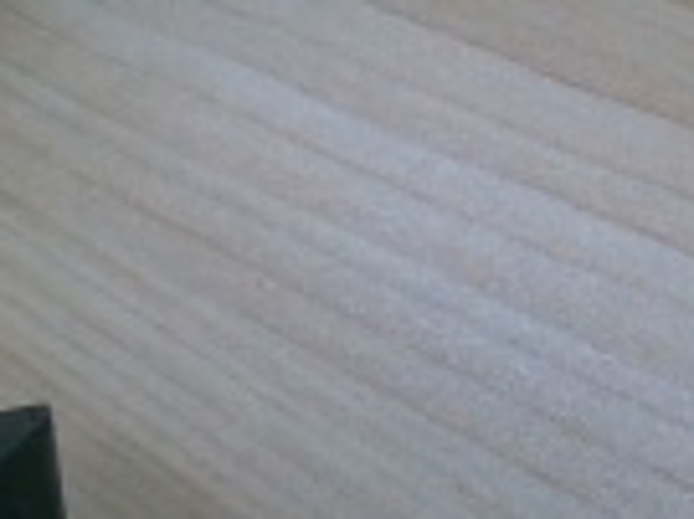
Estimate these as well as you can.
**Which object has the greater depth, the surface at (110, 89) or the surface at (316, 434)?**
surface at (110, 89)

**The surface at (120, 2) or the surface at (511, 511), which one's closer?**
surface at (511, 511)

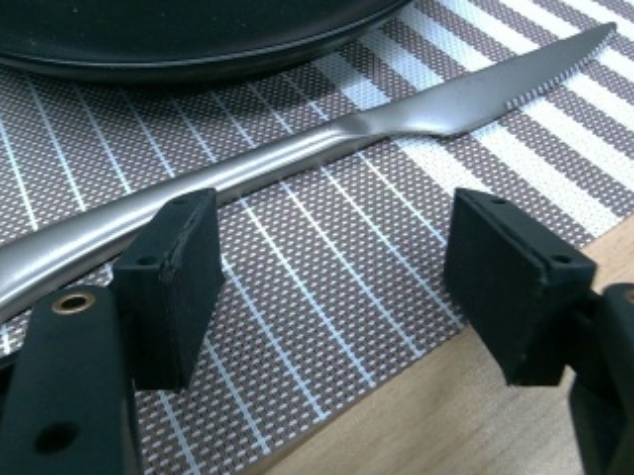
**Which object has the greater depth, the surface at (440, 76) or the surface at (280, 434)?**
surface at (440, 76)

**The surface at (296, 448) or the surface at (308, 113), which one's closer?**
surface at (296, 448)

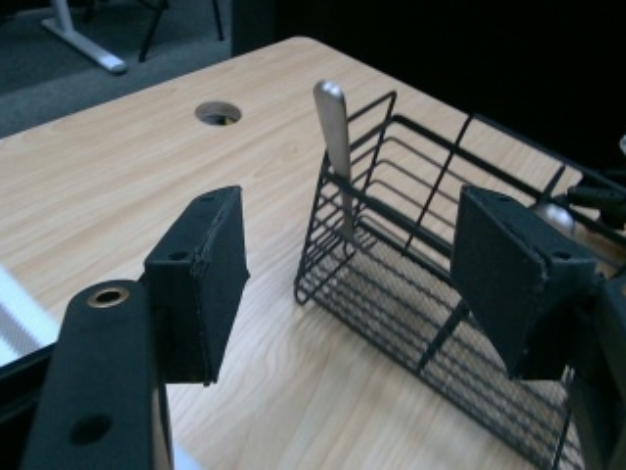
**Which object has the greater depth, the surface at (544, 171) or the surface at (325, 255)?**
surface at (544, 171)

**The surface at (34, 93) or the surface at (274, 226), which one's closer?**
surface at (274, 226)

